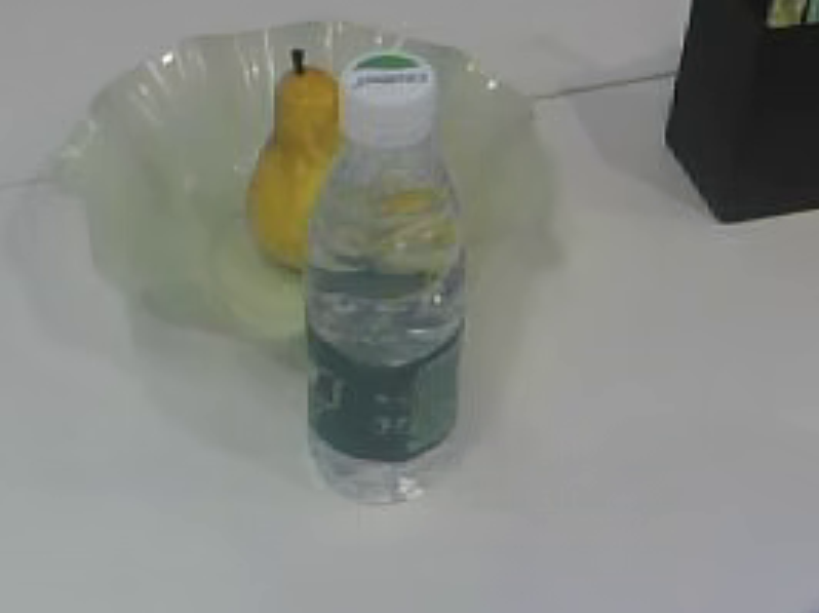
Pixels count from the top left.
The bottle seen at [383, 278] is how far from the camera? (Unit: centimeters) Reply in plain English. Looks like 52.4 cm.
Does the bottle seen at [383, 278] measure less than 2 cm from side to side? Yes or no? No
